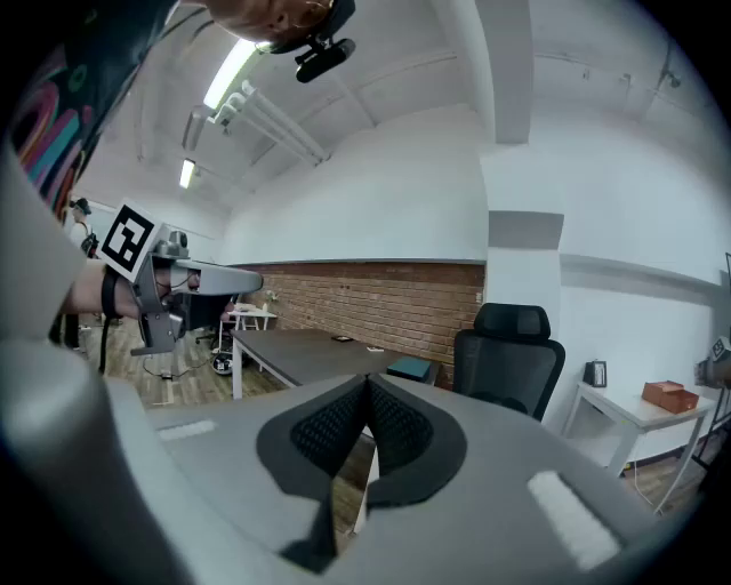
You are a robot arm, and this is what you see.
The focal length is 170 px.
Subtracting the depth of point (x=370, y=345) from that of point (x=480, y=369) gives -0.58 m.
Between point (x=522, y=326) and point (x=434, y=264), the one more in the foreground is point (x=522, y=326).
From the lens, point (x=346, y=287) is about 1.49 m away.
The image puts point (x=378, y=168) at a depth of 1.36 m.
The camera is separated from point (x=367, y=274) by 1.40 m.
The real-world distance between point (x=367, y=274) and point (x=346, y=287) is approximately 0.22 m.
